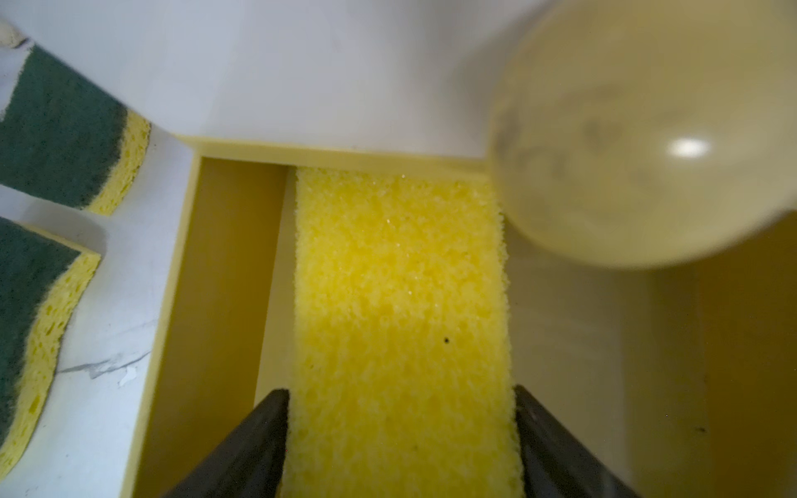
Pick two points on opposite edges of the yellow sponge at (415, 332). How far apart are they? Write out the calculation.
Physical span ≈ 6.5 cm
Opposite edges: (294, 332), (507, 332)
Apparent span = 507 - 294 = 213 px
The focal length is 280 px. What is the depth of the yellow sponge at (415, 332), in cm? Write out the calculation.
Depth = focal length * physical span / apparent span = 280 * 6.5 / 213 = 8.5 cm
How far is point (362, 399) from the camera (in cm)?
8.2
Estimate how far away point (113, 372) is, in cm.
14.0
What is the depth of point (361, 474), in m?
0.079
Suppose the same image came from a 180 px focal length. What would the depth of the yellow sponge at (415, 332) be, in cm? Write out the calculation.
Depth = focal length * physical span / apparent span = 180 * 6.5 / 213 = 5.5 cm
